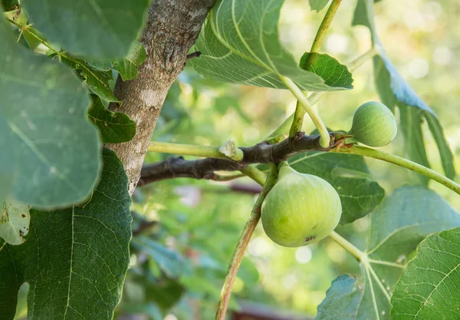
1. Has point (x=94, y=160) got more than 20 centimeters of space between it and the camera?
yes
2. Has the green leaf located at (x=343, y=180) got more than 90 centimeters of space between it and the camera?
no
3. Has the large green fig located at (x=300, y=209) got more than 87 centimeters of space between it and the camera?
no
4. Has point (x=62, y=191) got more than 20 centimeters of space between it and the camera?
yes
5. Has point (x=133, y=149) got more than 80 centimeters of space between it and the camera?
no
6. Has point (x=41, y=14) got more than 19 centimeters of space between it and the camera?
yes
